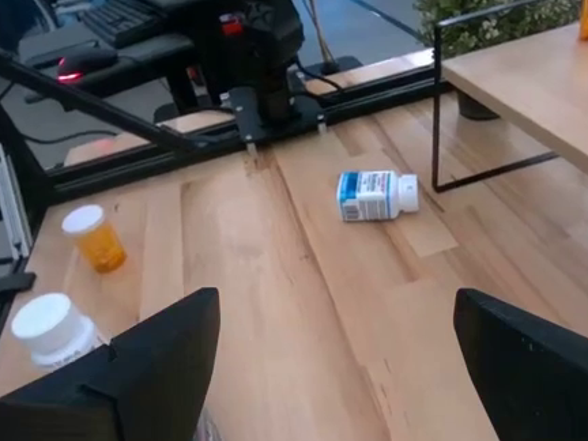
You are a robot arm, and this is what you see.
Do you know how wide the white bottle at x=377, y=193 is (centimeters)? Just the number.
5.1
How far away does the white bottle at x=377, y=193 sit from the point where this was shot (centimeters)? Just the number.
45.5
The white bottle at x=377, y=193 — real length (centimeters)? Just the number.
8.3
